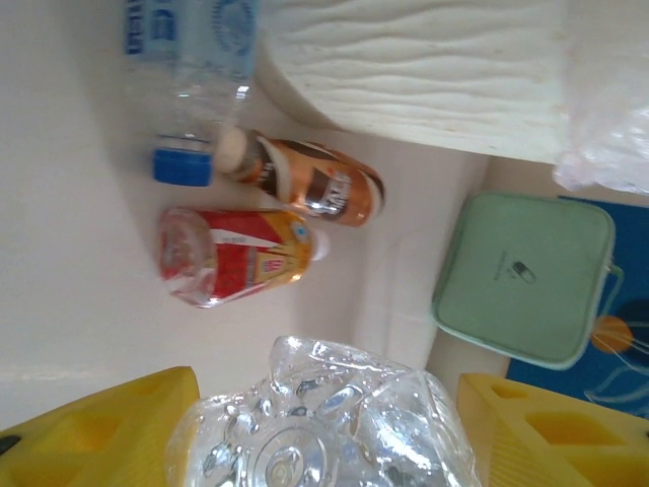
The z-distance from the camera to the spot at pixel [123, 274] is 24 cm.
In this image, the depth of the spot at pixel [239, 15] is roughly 20 cm.
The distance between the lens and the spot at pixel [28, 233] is 20 cm.
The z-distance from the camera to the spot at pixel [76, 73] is 20 cm.
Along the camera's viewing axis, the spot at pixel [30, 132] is 19 cm out.
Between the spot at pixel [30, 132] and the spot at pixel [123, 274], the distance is 9 cm.
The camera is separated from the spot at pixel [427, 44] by 19 cm.
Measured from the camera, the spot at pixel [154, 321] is 27 cm away.
